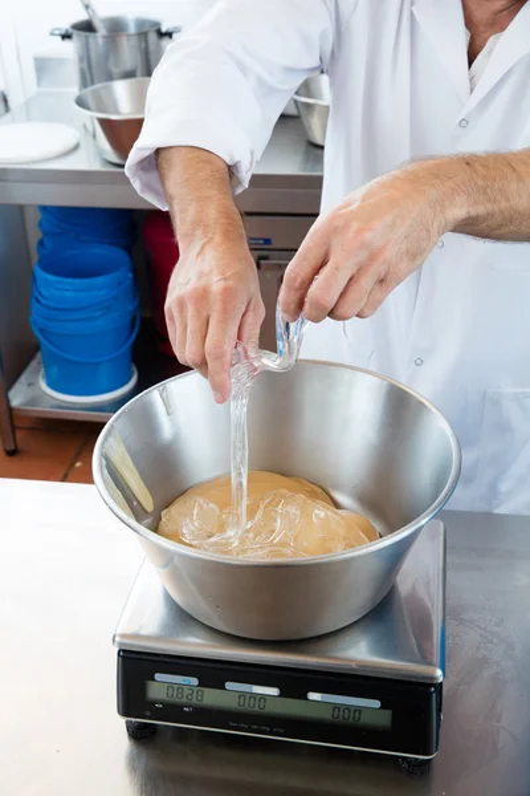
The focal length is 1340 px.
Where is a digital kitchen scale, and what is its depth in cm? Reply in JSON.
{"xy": [294, 674], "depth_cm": 131.5}
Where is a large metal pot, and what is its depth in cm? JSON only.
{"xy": [294, 441], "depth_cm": 157.7}
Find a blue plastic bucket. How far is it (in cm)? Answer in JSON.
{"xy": [88, 354], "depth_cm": 300.5}
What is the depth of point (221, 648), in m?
1.33
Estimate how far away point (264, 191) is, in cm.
267.3
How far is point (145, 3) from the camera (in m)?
3.21
